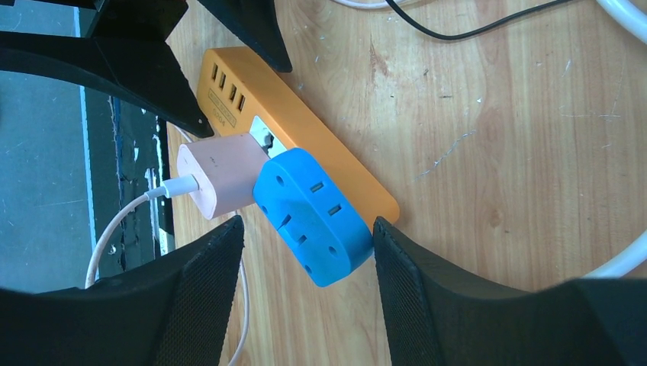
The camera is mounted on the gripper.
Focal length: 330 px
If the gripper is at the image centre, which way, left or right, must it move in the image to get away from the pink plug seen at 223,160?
right

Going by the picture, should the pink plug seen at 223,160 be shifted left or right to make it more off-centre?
left

